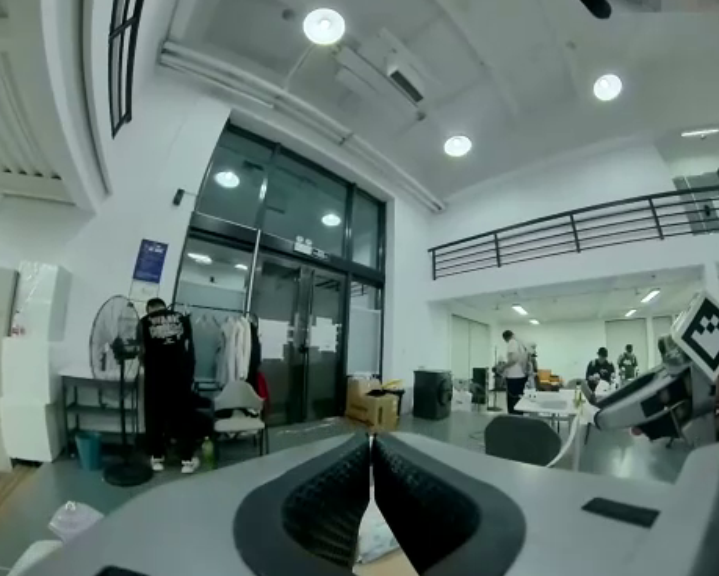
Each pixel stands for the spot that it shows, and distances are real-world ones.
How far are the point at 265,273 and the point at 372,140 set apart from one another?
3.723 m

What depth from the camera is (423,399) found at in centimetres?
378.4

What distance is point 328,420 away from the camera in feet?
11.050

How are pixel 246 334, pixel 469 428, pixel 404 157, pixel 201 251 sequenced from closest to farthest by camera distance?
pixel 246 334 → pixel 201 251 → pixel 469 428 → pixel 404 157

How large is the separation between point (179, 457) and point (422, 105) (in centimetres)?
644.9

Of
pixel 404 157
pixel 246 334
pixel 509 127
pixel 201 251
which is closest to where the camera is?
pixel 246 334

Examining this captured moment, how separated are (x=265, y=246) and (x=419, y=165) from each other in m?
4.281

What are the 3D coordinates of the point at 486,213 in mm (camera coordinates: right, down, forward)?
(2830, -1743, 4944)

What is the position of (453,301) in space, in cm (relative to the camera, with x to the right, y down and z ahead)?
(221.6, 28.4, 536.8)

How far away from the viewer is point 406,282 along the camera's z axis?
4.953 meters

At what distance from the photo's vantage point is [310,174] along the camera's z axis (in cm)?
422.1

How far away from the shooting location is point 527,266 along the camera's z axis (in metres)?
3.985

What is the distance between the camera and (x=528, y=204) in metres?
4.261

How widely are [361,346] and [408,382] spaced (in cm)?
126.9

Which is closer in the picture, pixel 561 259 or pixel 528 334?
pixel 561 259

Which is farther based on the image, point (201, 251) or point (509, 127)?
point (509, 127)

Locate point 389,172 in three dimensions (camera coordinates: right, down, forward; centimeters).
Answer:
(60.8, -244.2, 483.2)

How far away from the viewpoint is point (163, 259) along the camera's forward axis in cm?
220.4

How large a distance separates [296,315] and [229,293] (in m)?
1.013

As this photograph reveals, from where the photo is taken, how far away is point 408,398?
4147mm

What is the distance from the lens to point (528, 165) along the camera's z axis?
4466 mm

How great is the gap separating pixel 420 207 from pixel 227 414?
5795 mm

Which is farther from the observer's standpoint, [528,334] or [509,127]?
[528,334]
